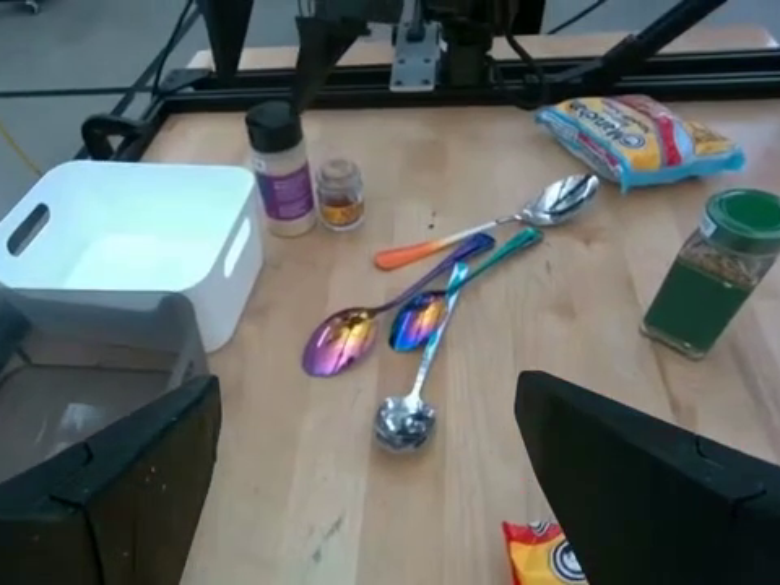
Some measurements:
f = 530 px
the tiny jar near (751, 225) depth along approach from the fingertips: 186 mm
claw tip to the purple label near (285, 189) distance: 353 mm
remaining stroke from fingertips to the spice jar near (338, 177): 358 mm
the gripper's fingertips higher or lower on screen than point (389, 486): Higher
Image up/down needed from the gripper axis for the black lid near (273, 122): Up
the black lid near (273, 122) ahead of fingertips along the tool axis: 332 mm
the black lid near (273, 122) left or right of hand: Left
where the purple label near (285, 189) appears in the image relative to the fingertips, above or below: Above
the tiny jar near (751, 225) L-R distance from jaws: Right 228 mm
